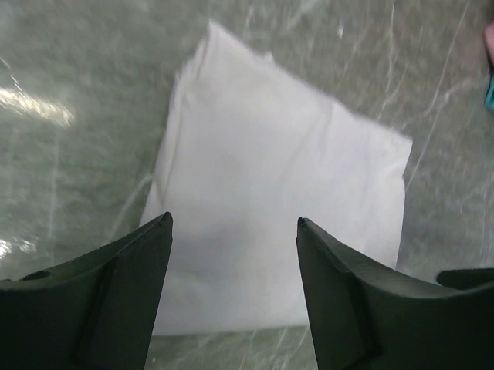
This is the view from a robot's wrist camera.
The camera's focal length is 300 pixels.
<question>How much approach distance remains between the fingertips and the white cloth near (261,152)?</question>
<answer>About 95 mm.</answer>
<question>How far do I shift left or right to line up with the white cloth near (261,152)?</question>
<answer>17 mm right or so.</answer>
